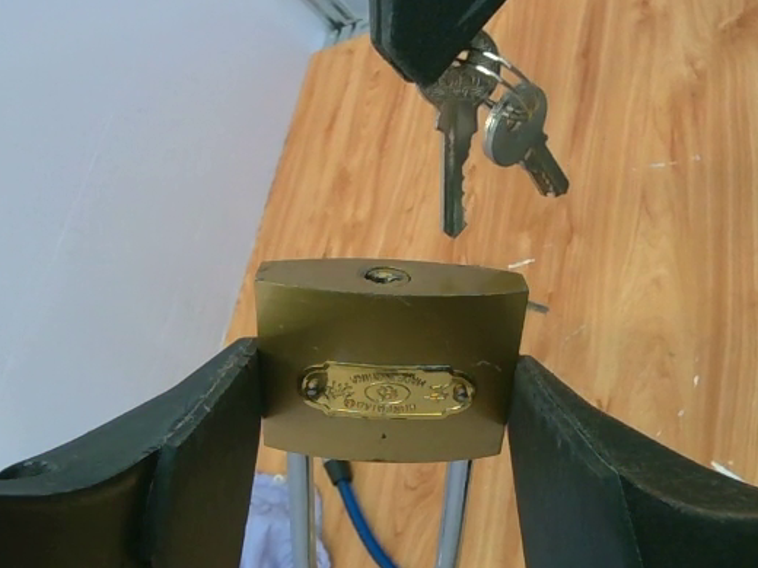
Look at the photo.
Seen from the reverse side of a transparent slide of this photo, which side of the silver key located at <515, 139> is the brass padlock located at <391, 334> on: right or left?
Right
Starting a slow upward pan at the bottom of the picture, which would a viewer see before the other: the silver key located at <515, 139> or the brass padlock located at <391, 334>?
The brass padlock
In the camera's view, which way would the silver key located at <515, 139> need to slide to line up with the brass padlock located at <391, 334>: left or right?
Left
